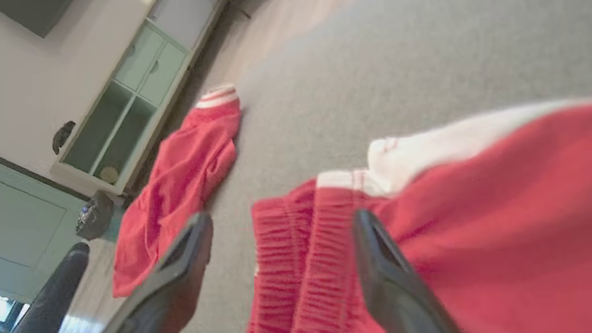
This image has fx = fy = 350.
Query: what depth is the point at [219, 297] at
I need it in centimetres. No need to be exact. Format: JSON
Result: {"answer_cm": 24}
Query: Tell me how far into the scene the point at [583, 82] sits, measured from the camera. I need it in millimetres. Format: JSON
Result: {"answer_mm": 128}
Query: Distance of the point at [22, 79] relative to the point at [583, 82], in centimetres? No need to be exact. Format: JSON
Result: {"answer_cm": 238}
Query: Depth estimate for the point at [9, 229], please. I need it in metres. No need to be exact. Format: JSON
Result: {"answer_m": 1.98}
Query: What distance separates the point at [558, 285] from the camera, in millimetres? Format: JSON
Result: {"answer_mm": 81}
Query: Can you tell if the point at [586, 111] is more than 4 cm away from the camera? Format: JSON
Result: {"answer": true}
